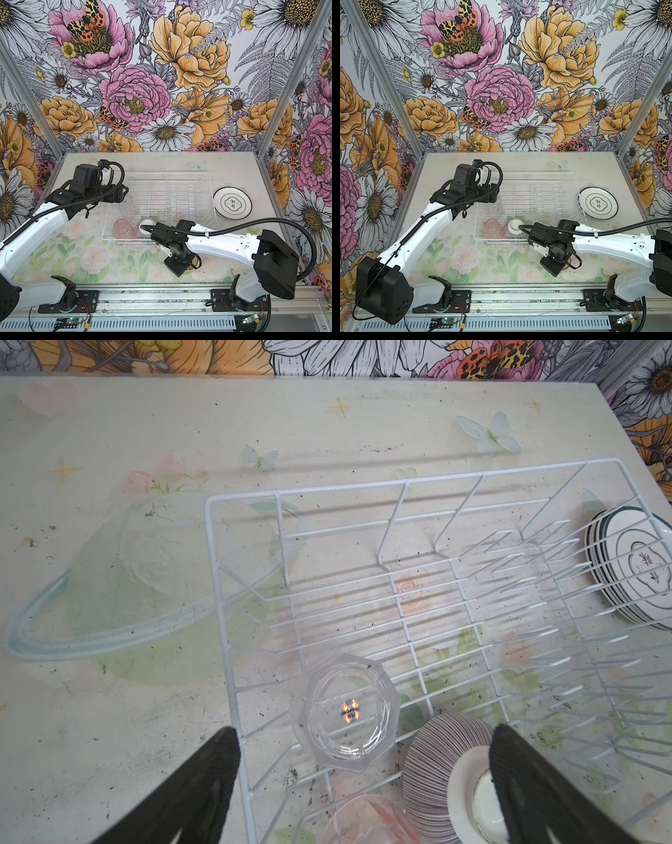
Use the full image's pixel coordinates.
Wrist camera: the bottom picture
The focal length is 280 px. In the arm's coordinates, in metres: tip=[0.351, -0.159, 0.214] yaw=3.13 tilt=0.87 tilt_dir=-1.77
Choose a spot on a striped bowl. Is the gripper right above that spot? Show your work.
Striped bowl: at (445, 754)
Going straight down, the gripper lands at: (332, 727)
Error right in the picture ≈ 0.100 m
Error up in the picture ≈ -0.024 m
Picture right, in the arm's axes = (cos(yaw), sin(yaw)) = (cos(3.13), sin(3.13)) = (-1.000, 0.012)
Picture up, in the arm's axes = (-sin(yaw), cos(yaw)) = (-0.012, -1.000)
Move = error right × picture right + error up × picture up = 0.100 × (-1.000, 0.012) + (-0.024) × (-0.012, -1.000) = (-0.100, 0.025) m
Goal = tip + move = (0.351, -0.159) + (-0.100, 0.025) = (0.251, -0.134) m
Length of the move = √((-0.100)² + 0.025²) = 0.103 m
Lined up (within 0.02 m)? 0.103 ≥ 0.02, so no
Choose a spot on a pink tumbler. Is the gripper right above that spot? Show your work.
Pink tumbler: at (366, 819)
Going straight down, the gripper lands at: (332, 727)
Error right in the picture ≈ 0.047 m
Error up in the picture ≈ -0.079 m
Picture right, in the arm's axes = (cos(yaw), sin(yaw)) = (cos(3.13), sin(3.13)) = (-1.000, 0.012)
Picture up, in the arm's axes = (-sin(yaw), cos(yaw)) = (-0.012, -1.000)
Move = error right × picture right + error up × picture up = 0.047 × (-1.000, 0.012) + (-0.079) × (-0.012, -1.000) = (-0.046, 0.080) m
Goal = tip + move = (0.351, -0.159) + (-0.046, 0.080) = (0.305, -0.079) m
Length of the move = √((-0.046)² + 0.080²) = 0.092 m
Lined up (within 0.02 m)? 0.092 ≥ 0.02, so no
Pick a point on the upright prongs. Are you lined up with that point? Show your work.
Upright prongs: at (514, 580)
Going straight down, the gripper lands at: (332, 727)
Error right in the picture ≈ 0.253 m
Error up in the picture ≈ 0.158 m
Picture right, in the arm's axes = (cos(yaw), sin(yaw)) = (cos(3.13), sin(3.13)) = (-1.000, 0.012)
Picture up, in the arm's axes = (-sin(yaw), cos(yaw)) = (-0.012, -1.000)
Move = error right × picture right + error up × picture up = 0.253 × (-1.000, 0.012) + 0.158 × (-0.012, -1.000) = (-0.255, -0.155) m
Goal = tip + move = (0.351, -0.159) + (-0.255, -0.155) = (0.096, -0.314) m
Length of the move = √((-0.255)² + (-0.155)²) = 0.298 m
Lined up (within 0.02 m)? 0.298 ≥ 0.02, so no
